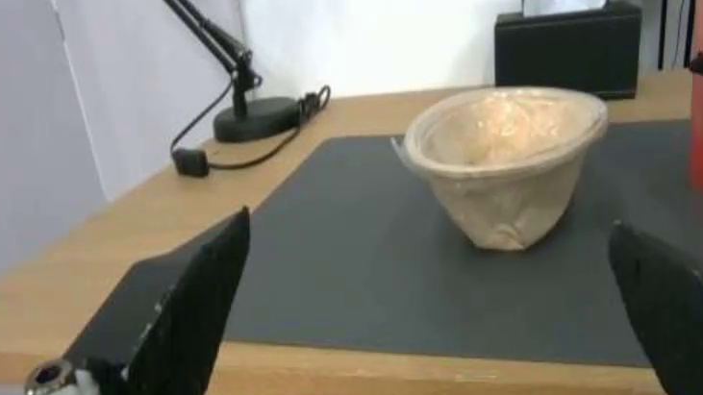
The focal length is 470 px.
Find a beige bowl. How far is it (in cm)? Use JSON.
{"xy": [484, 176], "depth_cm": 29.8}
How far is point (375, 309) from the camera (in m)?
0.339
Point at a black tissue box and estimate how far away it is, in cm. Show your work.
Location: (583, 51)
Edges: (494, 50), (639, 50)
Apparent span = 639 − 494 = 145 px
Actual span ≈ 19.5 cm
Depth = focal length × actual span ÷ apparent span = 470 × 19.5 ÷ 145 = 63.2 cm
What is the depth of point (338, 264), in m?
0.394
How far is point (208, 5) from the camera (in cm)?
87.6
